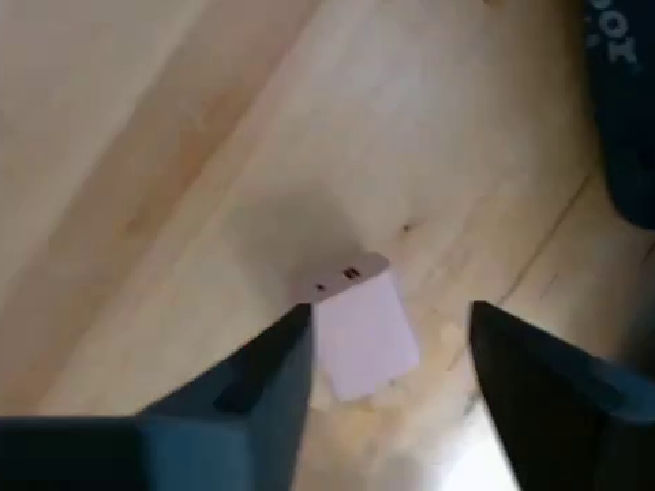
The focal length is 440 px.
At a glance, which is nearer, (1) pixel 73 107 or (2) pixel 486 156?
(1) pixel 73 107

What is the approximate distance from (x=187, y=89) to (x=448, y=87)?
100 mm

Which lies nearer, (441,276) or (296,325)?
(296,325)

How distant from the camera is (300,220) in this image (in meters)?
0.175

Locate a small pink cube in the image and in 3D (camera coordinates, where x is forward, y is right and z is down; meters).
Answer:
(360,328), at (0.162, 0.012, 0.030)

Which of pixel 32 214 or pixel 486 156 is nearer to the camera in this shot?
pixel 32 214

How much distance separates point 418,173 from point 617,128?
0.316 feet

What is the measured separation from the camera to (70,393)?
0.169m

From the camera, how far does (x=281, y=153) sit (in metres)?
0.166

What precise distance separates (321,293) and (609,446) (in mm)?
115

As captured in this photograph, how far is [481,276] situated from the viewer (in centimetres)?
20.5

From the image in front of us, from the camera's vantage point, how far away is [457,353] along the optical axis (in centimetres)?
21.3

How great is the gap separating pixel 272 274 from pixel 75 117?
8.5 centimetres

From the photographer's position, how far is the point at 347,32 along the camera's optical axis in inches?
6.34

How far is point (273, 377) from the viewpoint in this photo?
7.0 cm

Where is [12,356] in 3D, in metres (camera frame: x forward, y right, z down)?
(0.160, -0.110, 0.039)

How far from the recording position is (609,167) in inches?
8.02

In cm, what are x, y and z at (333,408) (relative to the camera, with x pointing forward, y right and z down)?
(20.2, 0.3, 7.5)
